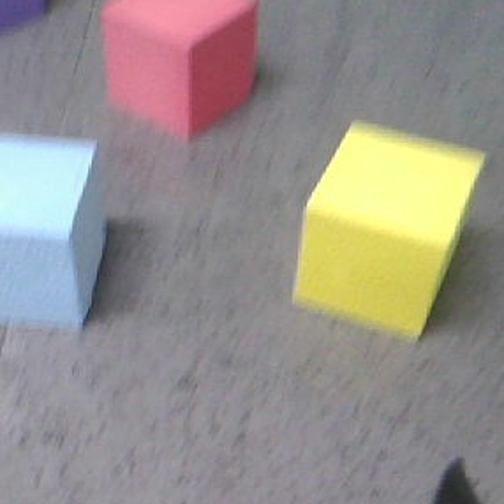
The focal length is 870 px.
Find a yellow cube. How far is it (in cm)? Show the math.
Location: (390, 224)
Edges: (307, 201), (454, 249)
Apparent span = sqrt((454 - 307)^2 + (249 - 201)^2) = 155 px
Physical span: about 6.2 cm
Distance = focal length * physical span / apparent span = 870 * 6.2 / 155 = 34.8 cm
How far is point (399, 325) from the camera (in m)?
0.39
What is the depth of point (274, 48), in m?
0.55
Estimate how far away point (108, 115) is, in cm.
50.1
